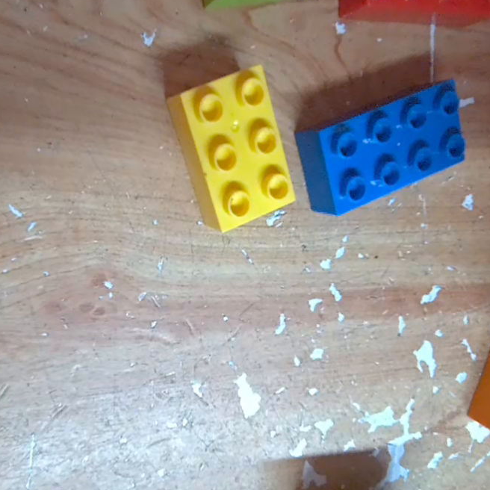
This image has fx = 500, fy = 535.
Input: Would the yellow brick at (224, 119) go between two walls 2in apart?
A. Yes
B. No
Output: A
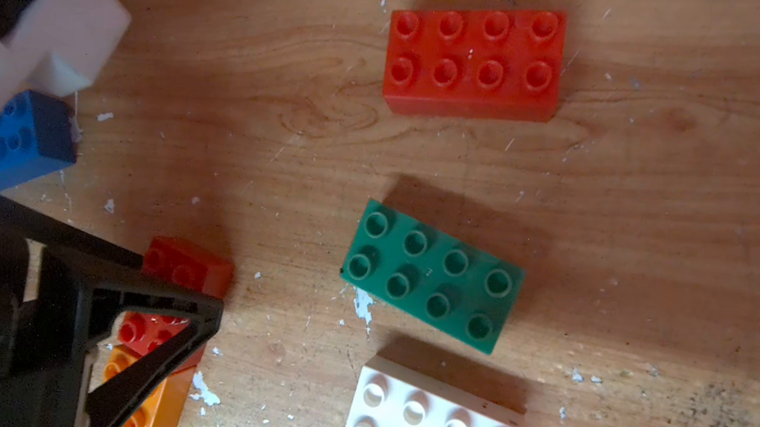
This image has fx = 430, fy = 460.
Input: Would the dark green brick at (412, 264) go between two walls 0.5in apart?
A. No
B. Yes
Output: A
